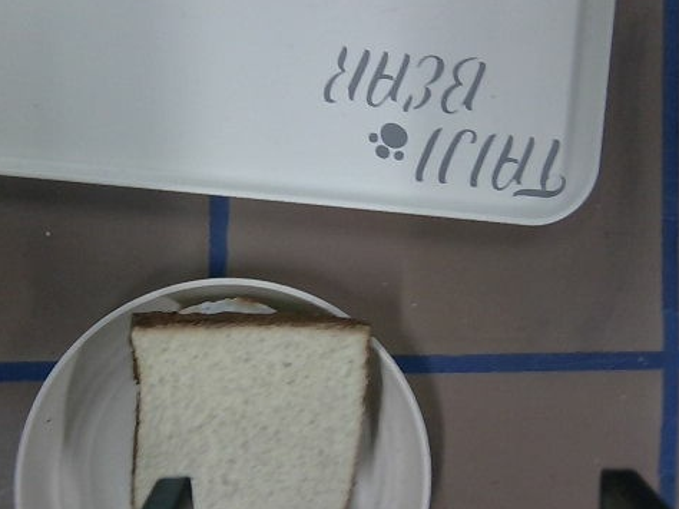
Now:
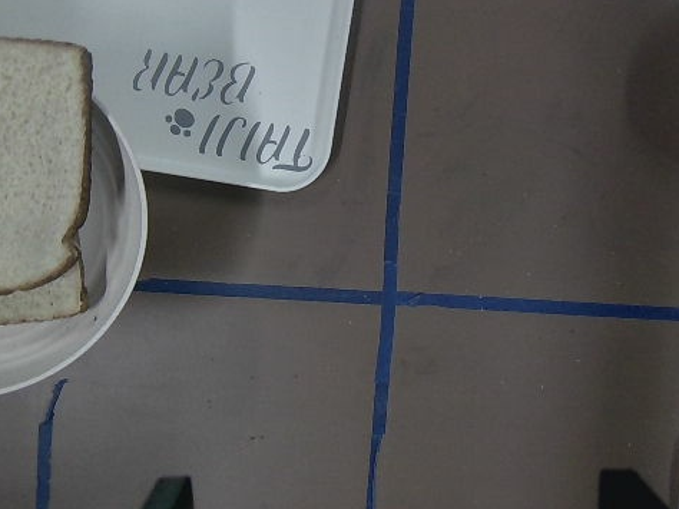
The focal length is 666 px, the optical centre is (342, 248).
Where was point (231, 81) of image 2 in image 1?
[454, 82]
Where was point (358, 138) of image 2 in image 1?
[622, 149]
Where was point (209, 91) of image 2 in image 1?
[426, 97]
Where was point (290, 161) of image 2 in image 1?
[536, 184]
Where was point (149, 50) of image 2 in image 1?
[344, 48]
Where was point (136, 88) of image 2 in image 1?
[329, 99]
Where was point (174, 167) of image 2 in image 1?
[382, 200]
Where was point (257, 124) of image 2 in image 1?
[490, 137]
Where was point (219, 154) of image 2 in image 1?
[443, 180]
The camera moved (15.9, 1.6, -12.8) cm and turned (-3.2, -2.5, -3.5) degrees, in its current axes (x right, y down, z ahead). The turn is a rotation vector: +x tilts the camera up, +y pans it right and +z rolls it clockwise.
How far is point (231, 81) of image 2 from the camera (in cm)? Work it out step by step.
Same point in image 1: (454, 82)
Lens distortion: small
Without the rotation = (454, 82) rotated by (3.2, 2.5, 3.5) degrees = (497, 49)
Shift in x = 497 − 231 = 266 px
Pixels from centre = 497 − 342 = 155 px
Depth = (focal length × move right − pixels from centre × move ahead) / shift = (666 × 15.9 − 155 × (-12.8)) / 266 = (10589.4 − (-1984)) / 266 = 12573.4 / 266 = 47.3 cm
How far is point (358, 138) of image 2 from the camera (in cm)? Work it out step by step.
Same point in image 1: (622, 149)
Lens distortion: small
Without the rotation = (622, 149) rotated by (3.2, 2.5, 3.5) degrees = (667, 127)
Shift in x = 667 − 358 = 309 px
Pixels from centre = 667 − 342 = 325 px
Depth = (focal length × move right − pixels from centre × move ahead) / shift = (666 × 15.9 − 325 × (-12.8)) / 309 = (10589.4 − (-4160)) / 309 = 14749.4 / 309 = 47.7 cm
